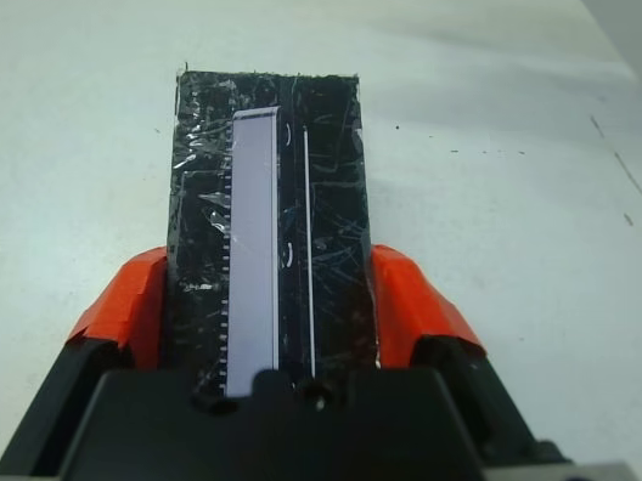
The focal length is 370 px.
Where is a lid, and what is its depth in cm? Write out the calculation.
Pixel: (270, 227)
Edge pixels: (170, 232), (368, 237)
Size in the image = sqrt((368 - 170)^2 + (237 - 232)^2) = 198 px
Actual size ≈ 6.1 cm
Distance from the camera = focal length * actual size / size in the image = 370 * 6.1 / 198 = 11.4 cm
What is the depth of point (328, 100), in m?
0.125
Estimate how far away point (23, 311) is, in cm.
14.7
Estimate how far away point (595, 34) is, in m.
0.265
